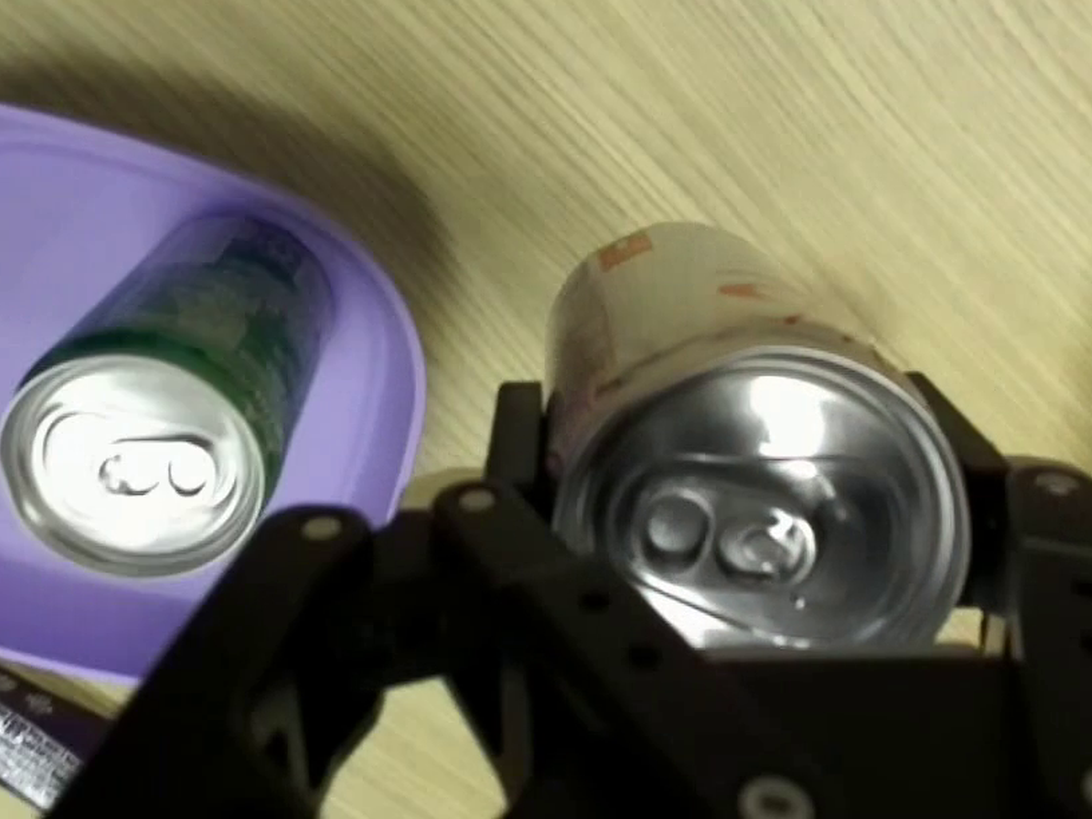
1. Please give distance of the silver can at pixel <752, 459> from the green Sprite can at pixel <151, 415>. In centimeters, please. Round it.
roughly 13 centimeters
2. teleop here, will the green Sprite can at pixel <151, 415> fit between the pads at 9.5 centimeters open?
yes
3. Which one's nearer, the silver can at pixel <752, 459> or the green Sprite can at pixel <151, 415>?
The silver can is closer.
